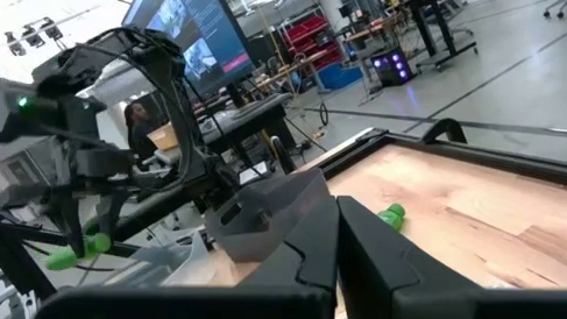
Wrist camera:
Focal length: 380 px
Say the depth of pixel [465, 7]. 18 ft
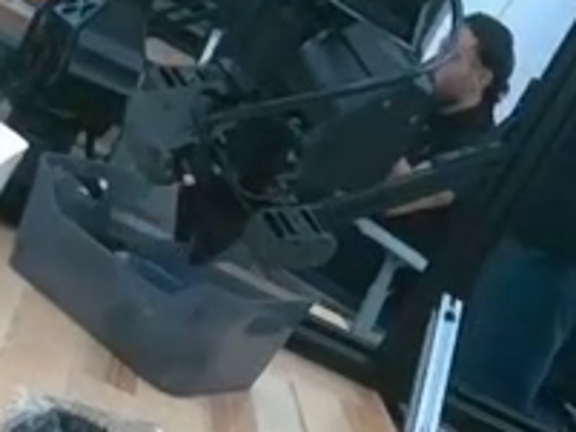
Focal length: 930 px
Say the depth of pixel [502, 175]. 3 ft
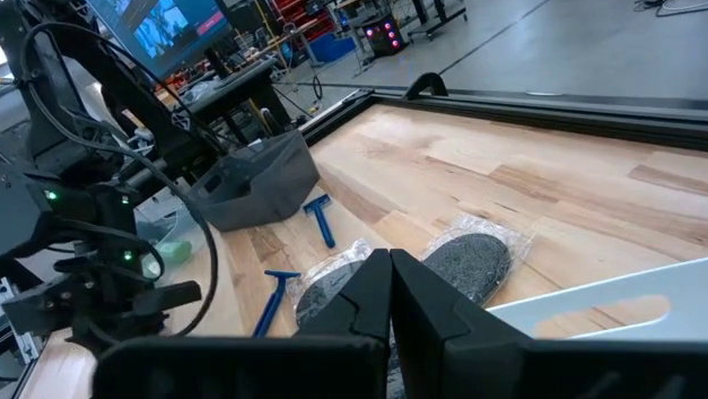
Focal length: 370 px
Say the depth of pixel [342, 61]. 17 ft
